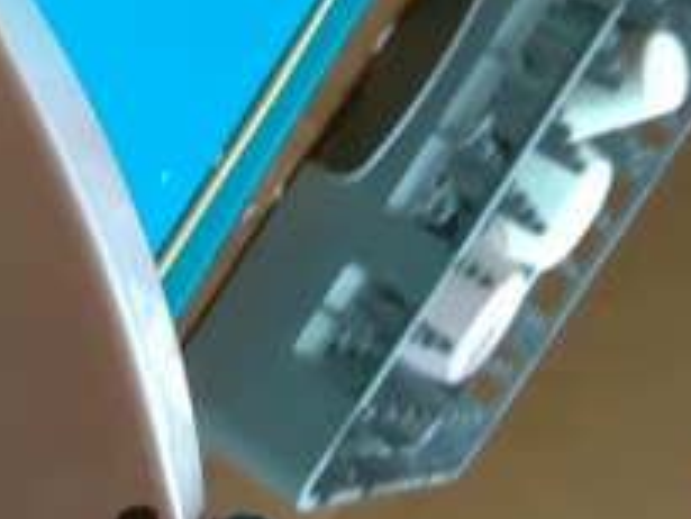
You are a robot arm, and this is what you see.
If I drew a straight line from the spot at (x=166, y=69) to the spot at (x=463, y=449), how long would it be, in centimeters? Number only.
63.6
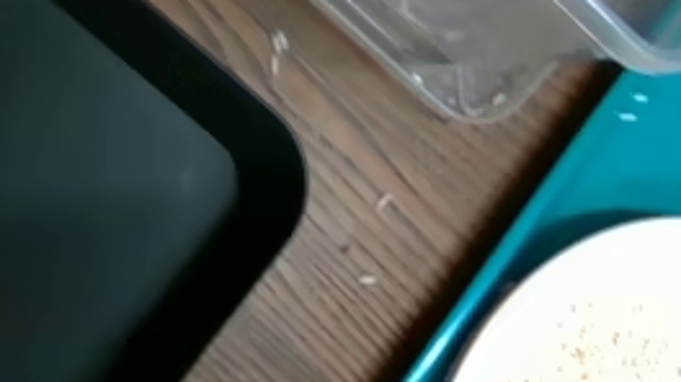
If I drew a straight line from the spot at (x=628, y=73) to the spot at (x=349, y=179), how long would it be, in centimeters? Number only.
11.2
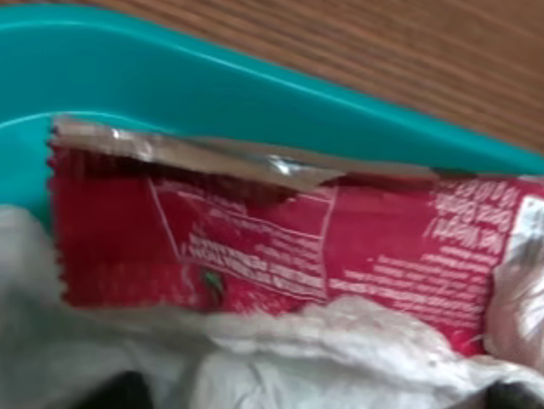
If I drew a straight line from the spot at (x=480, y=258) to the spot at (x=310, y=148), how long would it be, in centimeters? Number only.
4.5
